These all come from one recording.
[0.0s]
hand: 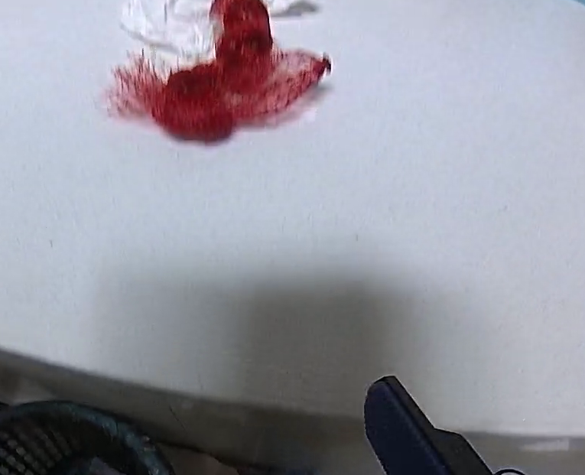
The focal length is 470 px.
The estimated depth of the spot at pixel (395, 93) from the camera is 21.7 centimetres.
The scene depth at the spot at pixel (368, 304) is 16.2 centimetres.
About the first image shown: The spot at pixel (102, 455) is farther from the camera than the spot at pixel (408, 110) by 36.2 centimetres.
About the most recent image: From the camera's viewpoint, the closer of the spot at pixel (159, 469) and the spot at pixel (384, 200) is the spot at pixel (384, 200).
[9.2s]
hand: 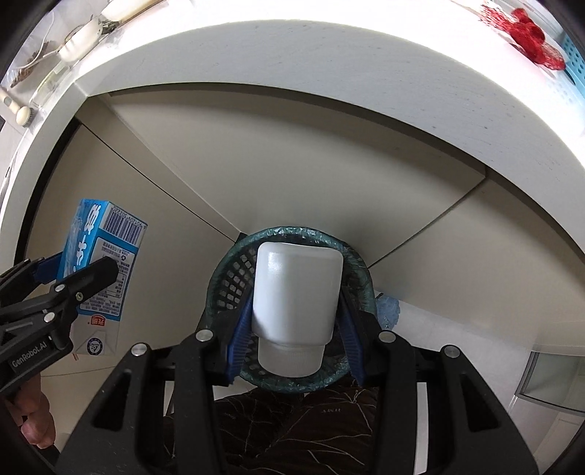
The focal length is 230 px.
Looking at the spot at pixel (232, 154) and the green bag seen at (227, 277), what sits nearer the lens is the spot at pixel (232, 154).
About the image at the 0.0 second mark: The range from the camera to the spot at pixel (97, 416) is 41.3 centimetres.
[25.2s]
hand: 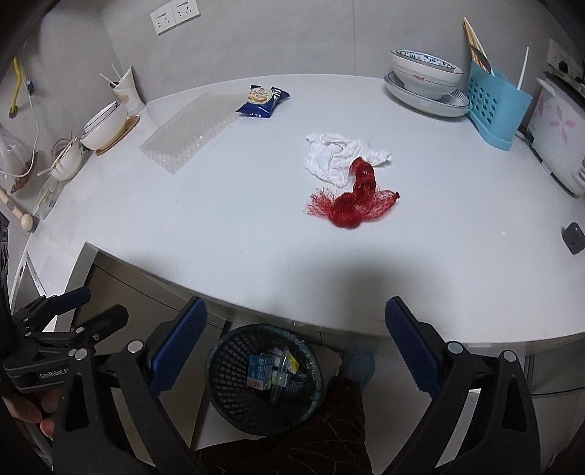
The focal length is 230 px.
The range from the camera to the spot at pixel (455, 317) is 16.2 centimetres.
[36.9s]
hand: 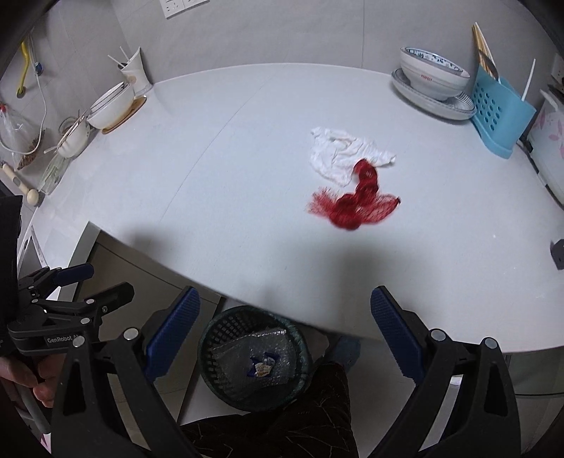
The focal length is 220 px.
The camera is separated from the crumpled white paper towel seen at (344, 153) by 24.5 centimetres.
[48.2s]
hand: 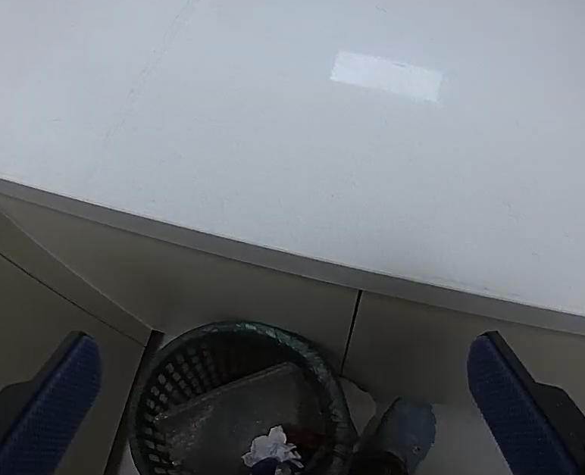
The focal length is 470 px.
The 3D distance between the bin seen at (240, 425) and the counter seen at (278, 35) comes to 58.9 centimetres.
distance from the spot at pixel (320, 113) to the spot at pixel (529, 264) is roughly 17.5 centimetres
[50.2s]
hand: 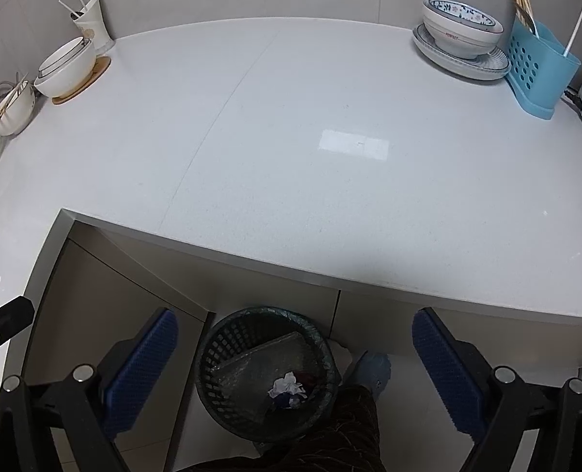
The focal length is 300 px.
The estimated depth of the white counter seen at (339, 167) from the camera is 32.7 centimetres.
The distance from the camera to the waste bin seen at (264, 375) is 68.1 centimetres.
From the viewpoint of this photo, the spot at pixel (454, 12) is 39.1 centimetres away.
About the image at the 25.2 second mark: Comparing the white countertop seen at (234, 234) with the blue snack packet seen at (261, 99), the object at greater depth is the blue snack packet.
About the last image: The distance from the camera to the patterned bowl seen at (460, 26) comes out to 32.5 centimetres.
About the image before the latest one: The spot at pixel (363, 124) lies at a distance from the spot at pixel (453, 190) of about 7.8 centimetres.
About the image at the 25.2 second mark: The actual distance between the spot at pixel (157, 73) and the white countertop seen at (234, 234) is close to 73.0 centimetres.
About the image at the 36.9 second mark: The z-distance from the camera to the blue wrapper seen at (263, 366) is 50.8 centimetres.
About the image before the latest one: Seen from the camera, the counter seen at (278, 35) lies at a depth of 36.0 centimetres.
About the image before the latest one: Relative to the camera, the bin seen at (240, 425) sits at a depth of 70.8 centimetres.
